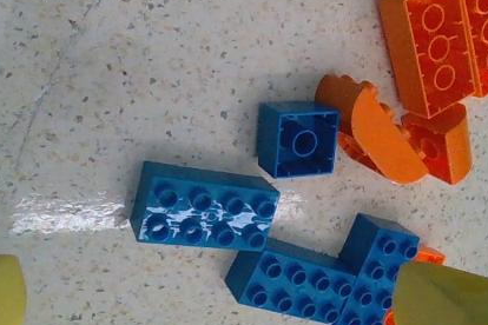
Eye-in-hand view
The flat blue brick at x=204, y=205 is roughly 3.4 centimetres across.
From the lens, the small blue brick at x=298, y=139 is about 22.0 centimetres away.
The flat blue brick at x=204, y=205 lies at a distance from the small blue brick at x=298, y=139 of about 5.5 centimetres.
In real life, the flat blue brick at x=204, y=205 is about 6.4 centimetres long.
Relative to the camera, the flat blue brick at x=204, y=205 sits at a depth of 20.5 centimetres.
